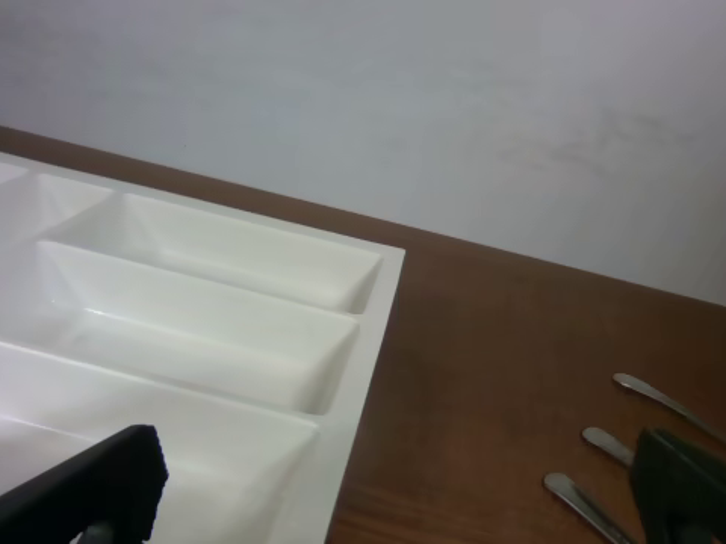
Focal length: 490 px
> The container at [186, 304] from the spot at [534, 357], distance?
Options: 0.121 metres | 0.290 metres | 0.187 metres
0.290 metres
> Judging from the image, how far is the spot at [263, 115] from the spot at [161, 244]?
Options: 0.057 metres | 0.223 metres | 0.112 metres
0.223 metres
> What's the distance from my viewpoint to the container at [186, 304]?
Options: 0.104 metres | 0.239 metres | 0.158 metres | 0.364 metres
0.364 metres
